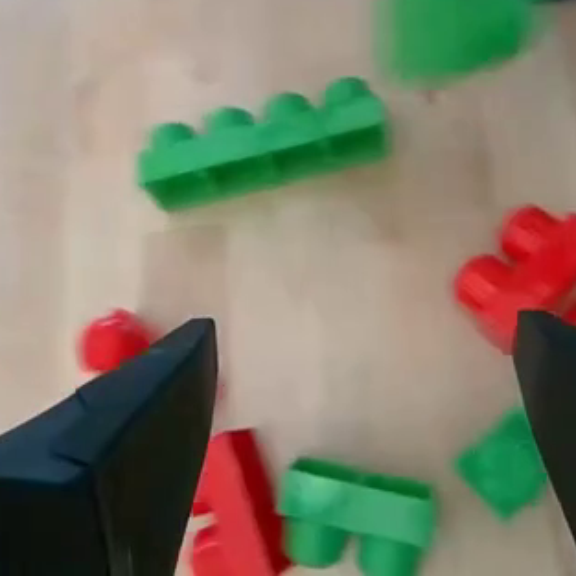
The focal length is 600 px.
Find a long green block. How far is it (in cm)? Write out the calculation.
Location: (306, 140)
Edge pixels: (138, 174), (385, 113)
Apparent size = sqrt((385 - 138)**2 + (174 - 113)**2) = 254 px
True size ~ 12.5 cm
Depth = focal length * true size / apparent size = 600 * 12.5 / 254 = 29.5 cm
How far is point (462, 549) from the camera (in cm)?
25.6
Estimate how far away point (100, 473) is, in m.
0.062
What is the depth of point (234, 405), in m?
0.290
